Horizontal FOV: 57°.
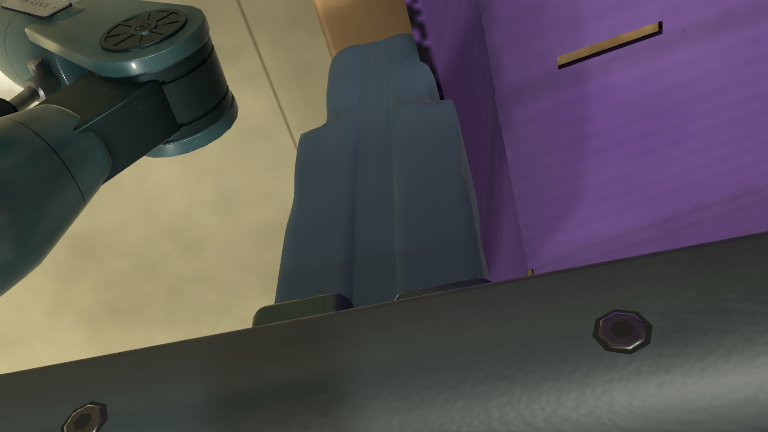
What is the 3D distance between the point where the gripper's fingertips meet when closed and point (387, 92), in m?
0.025

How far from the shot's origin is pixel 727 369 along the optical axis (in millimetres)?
54

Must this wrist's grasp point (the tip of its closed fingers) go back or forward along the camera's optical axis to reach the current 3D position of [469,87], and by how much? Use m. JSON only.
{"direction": "forward", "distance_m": 0.019}

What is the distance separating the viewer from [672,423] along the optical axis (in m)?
0.052

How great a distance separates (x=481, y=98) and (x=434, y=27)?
57 mm

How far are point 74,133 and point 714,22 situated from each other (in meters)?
0.443

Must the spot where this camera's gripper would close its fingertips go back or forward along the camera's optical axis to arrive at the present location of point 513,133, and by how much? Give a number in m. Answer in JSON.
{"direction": "forward", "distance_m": 0.084}

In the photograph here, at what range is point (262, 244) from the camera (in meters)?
1.258

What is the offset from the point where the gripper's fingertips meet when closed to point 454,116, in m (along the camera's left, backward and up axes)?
(-0.011, 0.036, -0.013)

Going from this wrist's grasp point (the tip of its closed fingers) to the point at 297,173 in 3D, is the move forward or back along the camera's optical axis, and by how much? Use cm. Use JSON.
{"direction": "back", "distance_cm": 3.7}

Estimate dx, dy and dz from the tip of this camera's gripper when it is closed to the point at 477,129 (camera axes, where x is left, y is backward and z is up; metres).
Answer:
(-0.023, -0.025, -0.007)

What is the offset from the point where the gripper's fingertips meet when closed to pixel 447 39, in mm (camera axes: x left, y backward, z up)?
(-12, 5, 8)

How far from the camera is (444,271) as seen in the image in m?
0.088

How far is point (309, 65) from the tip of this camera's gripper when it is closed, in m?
0.949

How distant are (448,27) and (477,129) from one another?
0.034m

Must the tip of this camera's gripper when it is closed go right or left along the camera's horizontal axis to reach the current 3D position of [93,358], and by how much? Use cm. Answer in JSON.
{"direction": "left", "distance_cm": 3.1}

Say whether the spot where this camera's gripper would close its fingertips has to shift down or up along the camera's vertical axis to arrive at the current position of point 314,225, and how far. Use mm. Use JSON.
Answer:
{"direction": "down", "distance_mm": 30}

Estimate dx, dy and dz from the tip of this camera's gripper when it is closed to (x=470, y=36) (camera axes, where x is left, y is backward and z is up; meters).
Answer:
(-0.021, -0.028, 0.017)

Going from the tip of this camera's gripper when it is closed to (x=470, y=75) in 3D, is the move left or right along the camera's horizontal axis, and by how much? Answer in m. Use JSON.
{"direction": "right", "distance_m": 0.021}

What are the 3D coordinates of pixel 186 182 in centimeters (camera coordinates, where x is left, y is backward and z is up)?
(32.4, -115.0, 5.5)
